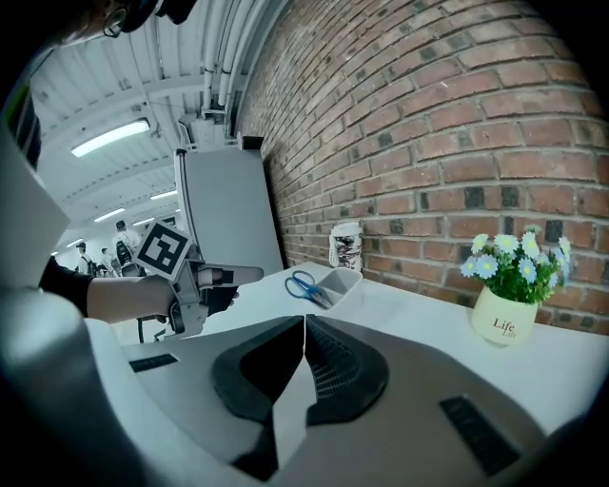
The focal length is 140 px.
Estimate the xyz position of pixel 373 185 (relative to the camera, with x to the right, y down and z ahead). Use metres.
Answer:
(0.193, -0.172, 0.370)

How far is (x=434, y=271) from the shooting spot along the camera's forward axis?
0.28m

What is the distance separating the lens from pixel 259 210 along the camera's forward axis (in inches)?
34.96

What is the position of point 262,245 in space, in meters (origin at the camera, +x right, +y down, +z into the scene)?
(-0.282, 0.003, 0.918)

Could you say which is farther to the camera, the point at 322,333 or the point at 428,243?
the point at 428,243

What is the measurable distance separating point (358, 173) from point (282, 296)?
45.4 centimetres

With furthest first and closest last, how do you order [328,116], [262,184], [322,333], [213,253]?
1. [262,184]
2. [213,253]
3. [328,116]
4. [322,333]

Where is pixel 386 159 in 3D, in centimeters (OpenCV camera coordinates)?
(21.1, -22.4, 31.2)

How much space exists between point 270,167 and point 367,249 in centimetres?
86.5

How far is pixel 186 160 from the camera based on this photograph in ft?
2.04

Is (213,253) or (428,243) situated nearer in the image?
(428,243)

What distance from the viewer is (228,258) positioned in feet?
2.66

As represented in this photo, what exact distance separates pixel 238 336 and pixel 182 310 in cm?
15.4

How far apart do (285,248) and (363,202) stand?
729mm

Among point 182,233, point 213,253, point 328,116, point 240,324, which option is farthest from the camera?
point 213,253

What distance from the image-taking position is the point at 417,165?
0.26 metres

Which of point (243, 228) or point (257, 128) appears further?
point (257, 128)

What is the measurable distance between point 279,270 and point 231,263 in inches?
12.71

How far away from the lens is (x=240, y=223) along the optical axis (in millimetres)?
833

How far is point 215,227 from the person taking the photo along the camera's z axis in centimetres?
75.8

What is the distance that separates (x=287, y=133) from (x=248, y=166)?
1.090 feet

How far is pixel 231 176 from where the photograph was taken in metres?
0.77

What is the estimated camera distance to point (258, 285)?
554mm
